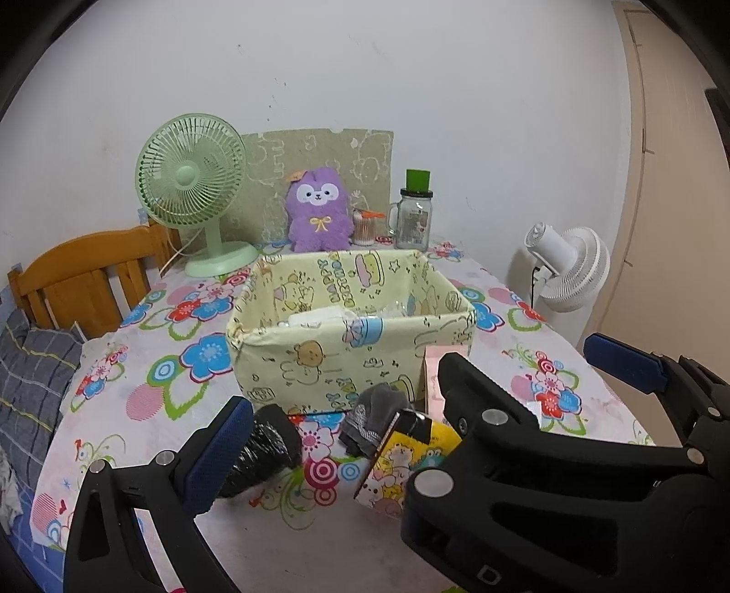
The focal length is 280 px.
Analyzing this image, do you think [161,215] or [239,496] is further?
[161,215]

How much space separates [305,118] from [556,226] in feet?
2.95

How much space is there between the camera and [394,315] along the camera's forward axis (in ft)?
1.21

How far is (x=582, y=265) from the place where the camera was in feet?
2.03

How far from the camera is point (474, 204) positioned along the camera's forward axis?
0.73 metres

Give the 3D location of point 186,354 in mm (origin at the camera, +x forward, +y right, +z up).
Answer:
(306, -232, -45)

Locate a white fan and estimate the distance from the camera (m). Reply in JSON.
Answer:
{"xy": [566, 268], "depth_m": 0.670}

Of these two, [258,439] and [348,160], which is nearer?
[258,439]

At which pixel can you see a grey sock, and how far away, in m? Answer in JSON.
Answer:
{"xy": [379, 406], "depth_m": 0.204}

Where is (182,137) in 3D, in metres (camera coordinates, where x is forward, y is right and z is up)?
(0.320, -0.311, 0.305)

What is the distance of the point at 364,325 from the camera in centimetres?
19.8

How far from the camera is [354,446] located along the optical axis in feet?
0.67

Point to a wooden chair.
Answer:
(87, 278)

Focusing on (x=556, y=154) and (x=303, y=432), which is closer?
(x=303, y=432)

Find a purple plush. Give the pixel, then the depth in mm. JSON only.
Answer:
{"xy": [317, 211], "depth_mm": 552}

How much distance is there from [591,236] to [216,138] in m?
0.96

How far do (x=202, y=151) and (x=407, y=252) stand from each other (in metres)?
0.38

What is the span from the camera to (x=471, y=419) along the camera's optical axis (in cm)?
7.0

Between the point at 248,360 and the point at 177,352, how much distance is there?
19.7 cm

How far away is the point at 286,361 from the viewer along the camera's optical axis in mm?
201

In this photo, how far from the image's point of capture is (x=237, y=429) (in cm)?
9.2

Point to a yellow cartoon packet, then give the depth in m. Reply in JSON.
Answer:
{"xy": [406, 461], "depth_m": 0.166}

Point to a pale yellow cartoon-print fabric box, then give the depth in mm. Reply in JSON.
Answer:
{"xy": [320, 361], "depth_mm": 205}
